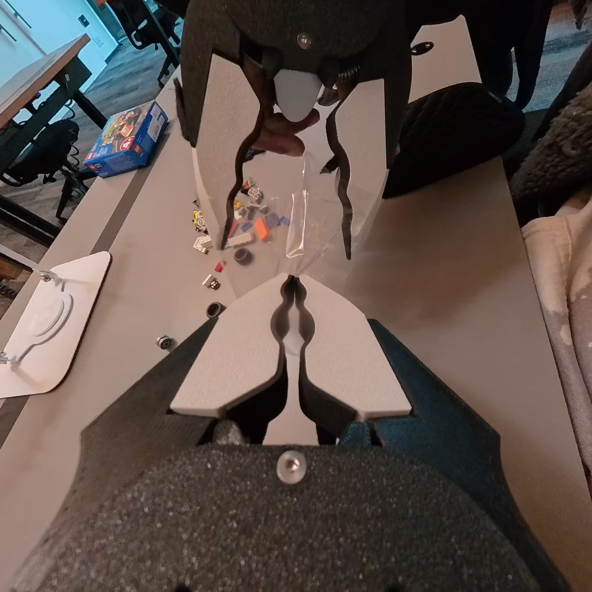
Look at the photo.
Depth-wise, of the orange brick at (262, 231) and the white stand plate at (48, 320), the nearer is the orange brick.
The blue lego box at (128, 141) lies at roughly 20 inches from the camera.
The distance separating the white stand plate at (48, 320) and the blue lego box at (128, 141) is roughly 15 inches.
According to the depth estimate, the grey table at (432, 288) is 9 inches from the camera.
